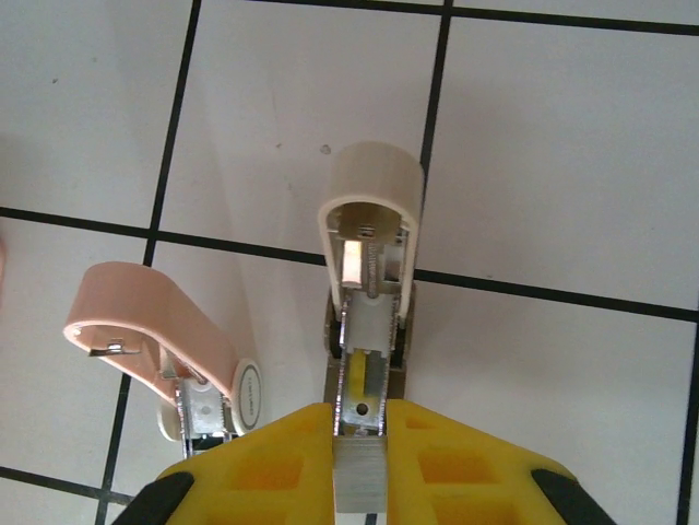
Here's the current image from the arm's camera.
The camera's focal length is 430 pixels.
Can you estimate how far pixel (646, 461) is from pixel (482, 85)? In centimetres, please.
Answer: 14.2 cm or so.
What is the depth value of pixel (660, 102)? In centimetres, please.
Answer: Somewhere near 15.1 cm.
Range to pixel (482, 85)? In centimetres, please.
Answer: 15.8 cm, roughly.
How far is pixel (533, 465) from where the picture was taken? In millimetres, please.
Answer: It's 63 mm away.
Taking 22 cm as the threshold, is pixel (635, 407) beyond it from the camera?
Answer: No.
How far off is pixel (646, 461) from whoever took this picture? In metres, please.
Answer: About 0.143 m from the camera.
